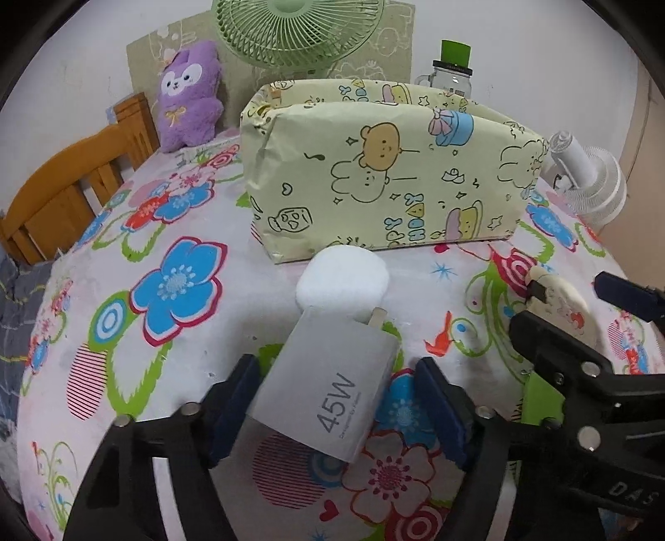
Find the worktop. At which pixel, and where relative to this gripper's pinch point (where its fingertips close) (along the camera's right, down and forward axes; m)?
(233, 325), offset (-0.058, -0.015, 0.006)

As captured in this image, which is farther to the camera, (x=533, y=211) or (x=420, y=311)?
(x=533, y=211)

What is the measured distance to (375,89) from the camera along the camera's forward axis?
0.630ft

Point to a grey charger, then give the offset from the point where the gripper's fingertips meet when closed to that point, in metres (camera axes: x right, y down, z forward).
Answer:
[328,387], offset (-0.002, 0.001, -0.039)

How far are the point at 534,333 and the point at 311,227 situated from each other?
0.395ft

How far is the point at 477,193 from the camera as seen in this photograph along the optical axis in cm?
13.4

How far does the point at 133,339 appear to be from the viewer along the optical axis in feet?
0.420

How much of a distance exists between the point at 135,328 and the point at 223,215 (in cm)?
12.1

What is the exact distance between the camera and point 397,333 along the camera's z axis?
13.3cm

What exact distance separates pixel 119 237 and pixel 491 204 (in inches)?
13.49

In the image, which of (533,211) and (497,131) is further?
(533,211)

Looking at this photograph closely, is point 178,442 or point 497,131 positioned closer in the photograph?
point 178,442

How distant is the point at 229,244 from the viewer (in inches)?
7.05

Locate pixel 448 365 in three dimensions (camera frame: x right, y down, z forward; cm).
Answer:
(5.9, 3.9, 12.1)

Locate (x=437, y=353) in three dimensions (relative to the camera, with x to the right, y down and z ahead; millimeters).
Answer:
(54, 33, 125)

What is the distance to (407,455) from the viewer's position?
0.094 meters

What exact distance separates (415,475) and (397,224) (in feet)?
0.446

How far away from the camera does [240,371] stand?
0.297 feet

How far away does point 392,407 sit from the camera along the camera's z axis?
0.109m
